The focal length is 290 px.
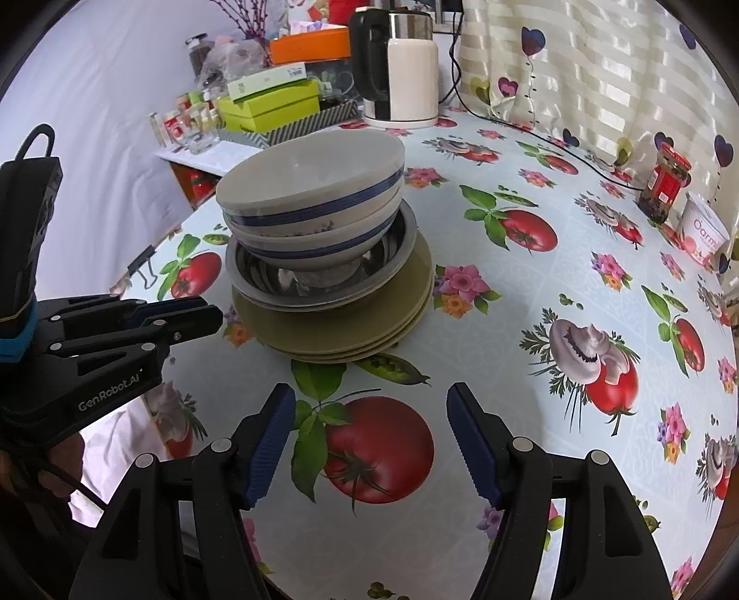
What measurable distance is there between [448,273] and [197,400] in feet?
0.735

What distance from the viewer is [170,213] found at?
885 millimetres

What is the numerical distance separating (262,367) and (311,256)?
100mm

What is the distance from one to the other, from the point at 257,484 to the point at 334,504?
0.307 ft

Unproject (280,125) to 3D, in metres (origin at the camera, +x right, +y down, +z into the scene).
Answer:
(-0.169, -0.361, 0.439)

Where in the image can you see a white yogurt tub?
(704, 228)

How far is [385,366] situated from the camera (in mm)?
187

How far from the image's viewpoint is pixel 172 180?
2.660 feet

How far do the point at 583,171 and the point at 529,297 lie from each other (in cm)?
36.6

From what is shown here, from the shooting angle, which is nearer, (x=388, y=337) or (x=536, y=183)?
(x=388, y=337)

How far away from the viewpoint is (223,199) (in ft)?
0.407

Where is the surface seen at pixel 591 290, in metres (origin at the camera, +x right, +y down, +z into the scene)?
(0.207, -0.022, 0.204)

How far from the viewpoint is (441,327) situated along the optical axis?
0.652 feet

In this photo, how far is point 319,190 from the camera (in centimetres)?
10.8

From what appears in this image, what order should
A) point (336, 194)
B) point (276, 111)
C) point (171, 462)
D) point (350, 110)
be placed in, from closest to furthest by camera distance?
point (171, 462) → point (336, 194) → point (276, 111) → point (350, 110)

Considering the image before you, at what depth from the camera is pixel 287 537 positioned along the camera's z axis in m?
0.126

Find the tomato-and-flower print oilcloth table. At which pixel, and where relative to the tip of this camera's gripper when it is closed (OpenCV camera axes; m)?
[530, 323], offset (0.123, -0.029, 0.064)

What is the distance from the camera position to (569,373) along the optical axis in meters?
0.166

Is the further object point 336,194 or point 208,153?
point 208,153
